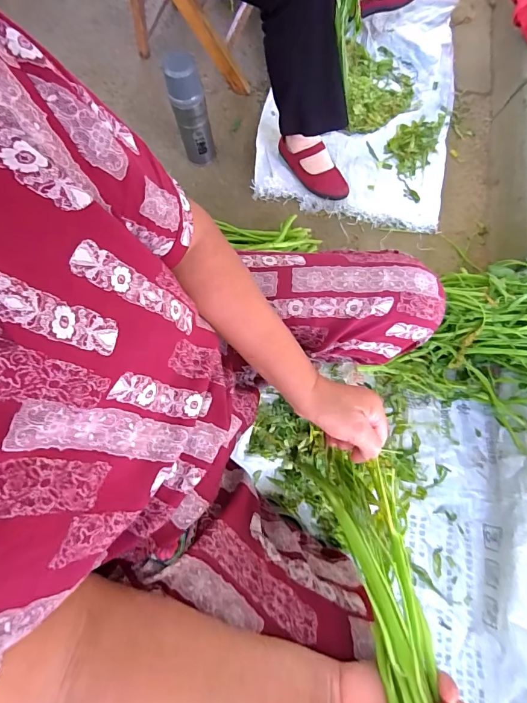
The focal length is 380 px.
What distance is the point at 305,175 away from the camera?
2.886 feet

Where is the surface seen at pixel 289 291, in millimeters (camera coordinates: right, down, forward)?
(29, -78, 428)

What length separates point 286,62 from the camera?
671mm

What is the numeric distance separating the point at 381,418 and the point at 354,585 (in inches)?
6.66

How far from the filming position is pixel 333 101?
0.70 m

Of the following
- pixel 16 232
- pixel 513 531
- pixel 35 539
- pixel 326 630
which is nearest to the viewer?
pixel 16 232

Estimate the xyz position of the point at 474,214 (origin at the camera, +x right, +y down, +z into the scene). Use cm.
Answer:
(54.0, -37.0, 92.8)

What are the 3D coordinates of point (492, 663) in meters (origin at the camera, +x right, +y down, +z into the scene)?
(0.386, 0.502, 0.758)

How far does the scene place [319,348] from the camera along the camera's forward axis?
0.46m

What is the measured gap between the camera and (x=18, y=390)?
0.22m

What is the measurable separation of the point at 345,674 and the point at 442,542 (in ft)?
1.86

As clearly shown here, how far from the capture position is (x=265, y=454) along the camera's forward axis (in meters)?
0.82

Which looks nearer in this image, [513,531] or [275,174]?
[513,531]

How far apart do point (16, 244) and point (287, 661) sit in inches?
14.30

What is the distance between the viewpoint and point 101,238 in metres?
0.23

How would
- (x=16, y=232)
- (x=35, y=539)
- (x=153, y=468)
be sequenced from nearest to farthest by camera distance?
(x=16, y=232), (x=35, y=539), (x=153, y=468)

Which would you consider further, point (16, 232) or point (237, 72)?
point (237, 72)

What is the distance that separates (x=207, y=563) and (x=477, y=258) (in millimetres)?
889

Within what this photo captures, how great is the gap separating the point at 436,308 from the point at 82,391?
1.219 ft

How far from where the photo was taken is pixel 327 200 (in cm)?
90.0

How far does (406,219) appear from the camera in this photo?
90.9cm

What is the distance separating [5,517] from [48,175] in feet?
0.61

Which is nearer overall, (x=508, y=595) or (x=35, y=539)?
(x=35, y=539)
